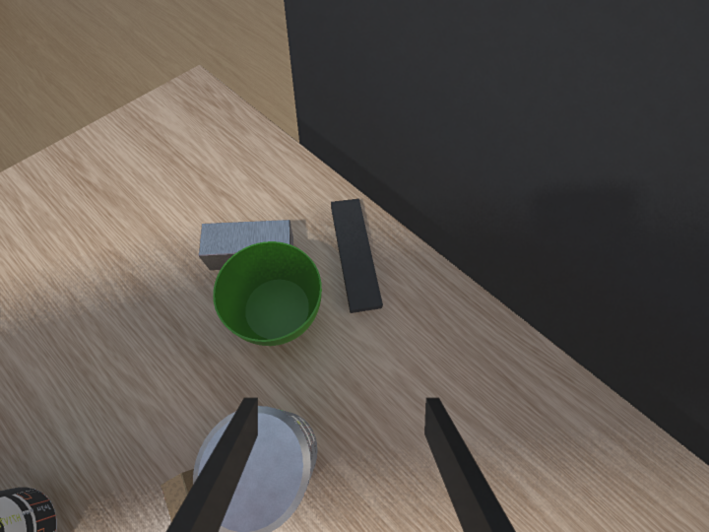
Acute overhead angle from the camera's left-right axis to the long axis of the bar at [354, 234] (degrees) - 80 deg
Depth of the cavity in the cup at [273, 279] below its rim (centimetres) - 5.7 centimetres
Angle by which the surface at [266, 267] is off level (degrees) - 72 deg
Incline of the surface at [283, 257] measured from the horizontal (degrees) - 81 deg
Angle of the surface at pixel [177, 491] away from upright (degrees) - 90 deg
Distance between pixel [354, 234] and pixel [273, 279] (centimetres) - 10.3 centimetres
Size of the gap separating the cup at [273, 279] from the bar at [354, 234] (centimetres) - 3.5 centimetres
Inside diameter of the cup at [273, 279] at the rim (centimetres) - 8.9 centimetres
